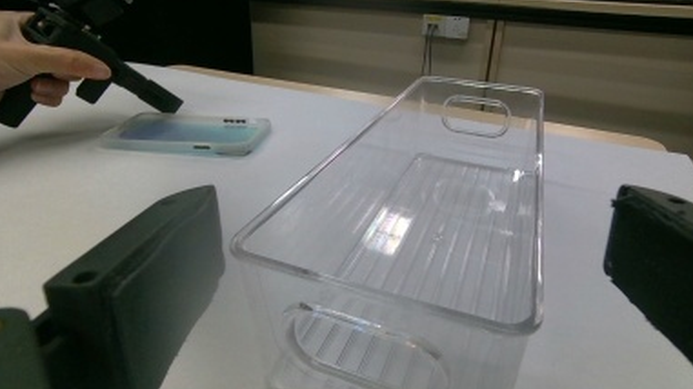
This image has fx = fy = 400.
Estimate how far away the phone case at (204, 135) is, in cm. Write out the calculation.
Real size ≈ 15.2 cm
Endpoints: (108, 131), (264, 139)
Size in pixels = √((264 − 108)² + (139 − 131)²) = 156 px
Distance = focal length × real size ÷ size in pixels = 400 × 15.2 ÷ 156 = 39.0 cm
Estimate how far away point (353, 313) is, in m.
0.127
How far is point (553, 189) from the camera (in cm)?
31.8
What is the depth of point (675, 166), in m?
0.363
